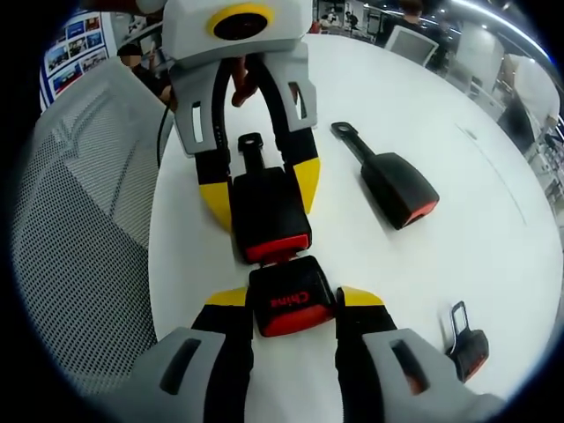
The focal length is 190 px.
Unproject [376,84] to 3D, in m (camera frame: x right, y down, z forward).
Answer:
(0.203, -0.287, 0.321)

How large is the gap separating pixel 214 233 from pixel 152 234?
2.86 inches

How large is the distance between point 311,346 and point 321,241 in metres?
0.080

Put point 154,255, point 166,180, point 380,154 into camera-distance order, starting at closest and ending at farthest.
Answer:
point 154,255 → point 380,154 → point 166,180

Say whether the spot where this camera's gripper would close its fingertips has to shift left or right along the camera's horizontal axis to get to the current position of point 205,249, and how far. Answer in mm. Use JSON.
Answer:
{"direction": "left", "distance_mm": 72}

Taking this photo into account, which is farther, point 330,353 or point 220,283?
point 220,283

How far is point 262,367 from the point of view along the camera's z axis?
0.093 m

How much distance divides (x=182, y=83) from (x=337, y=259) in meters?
0.161

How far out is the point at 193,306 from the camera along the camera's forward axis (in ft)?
0.380

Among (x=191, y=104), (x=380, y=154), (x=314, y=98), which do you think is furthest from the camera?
(x=380, y=154)

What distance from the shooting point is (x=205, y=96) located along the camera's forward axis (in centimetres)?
9.0

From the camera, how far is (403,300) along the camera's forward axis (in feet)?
0.365

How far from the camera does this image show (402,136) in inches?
8.36

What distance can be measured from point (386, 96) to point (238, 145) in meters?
0.307

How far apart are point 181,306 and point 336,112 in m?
0.294

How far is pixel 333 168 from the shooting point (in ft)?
0.591

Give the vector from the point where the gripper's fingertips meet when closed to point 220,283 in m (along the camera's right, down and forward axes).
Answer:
(-0.055, -0.006, 0.001)

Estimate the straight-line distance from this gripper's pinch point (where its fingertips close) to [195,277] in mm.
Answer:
78

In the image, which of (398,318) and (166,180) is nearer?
(398,318)

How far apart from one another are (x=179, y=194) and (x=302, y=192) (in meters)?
0.128

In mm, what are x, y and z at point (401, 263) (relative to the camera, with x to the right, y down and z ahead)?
(92, 44, 127)

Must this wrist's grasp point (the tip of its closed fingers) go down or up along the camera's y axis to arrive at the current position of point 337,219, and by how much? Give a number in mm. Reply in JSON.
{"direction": "up", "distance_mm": 53}

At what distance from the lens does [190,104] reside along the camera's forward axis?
90 millimetres

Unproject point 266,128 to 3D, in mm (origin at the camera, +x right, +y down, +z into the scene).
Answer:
(-27, -103, 220)

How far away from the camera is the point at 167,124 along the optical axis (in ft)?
0.843

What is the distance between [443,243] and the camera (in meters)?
0.131

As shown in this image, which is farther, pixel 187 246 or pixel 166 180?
pixel 166 180
